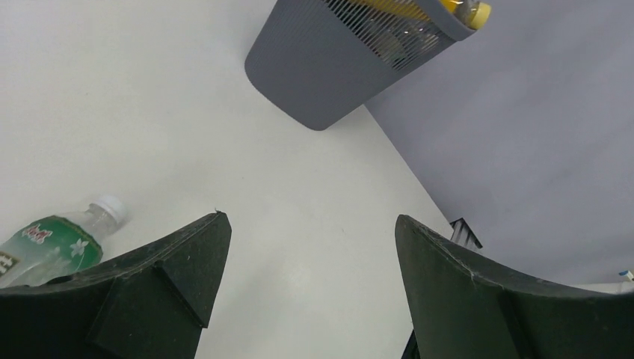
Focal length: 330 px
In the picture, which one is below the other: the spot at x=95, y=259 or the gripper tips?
In the picture, the spot at x=95, y=259 is below the gripper tips.

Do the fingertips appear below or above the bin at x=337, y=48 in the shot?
The fingertips appear below the bin at x=337, y=48 in the shot.

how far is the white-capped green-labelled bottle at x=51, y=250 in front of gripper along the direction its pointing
The white-capped green-labelled bottle at x=51, y=250: 3.5 centimeters.

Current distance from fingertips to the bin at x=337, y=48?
It's 36.8 centimeters.

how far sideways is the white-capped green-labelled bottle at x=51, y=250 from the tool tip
Roughly 20.9 centimeters left for the white-capped green-labelled bottle at x=51, y=250.

